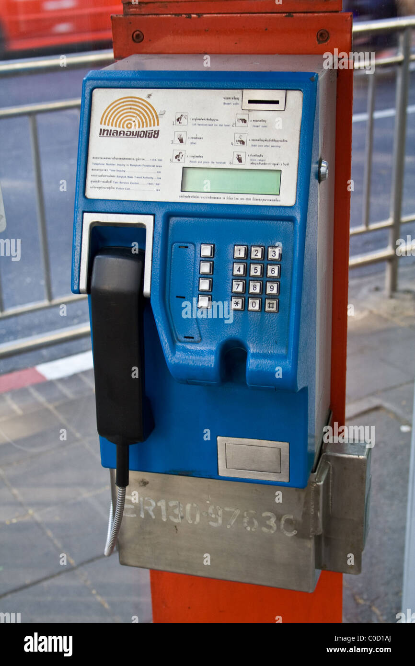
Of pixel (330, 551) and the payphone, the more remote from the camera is pixel (330, 551).
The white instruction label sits 1.23 m from the camera.
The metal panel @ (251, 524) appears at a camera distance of 1.41 m.
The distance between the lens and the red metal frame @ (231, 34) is 1.32 m.
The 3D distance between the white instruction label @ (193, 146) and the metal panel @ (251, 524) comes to 0.47 m.
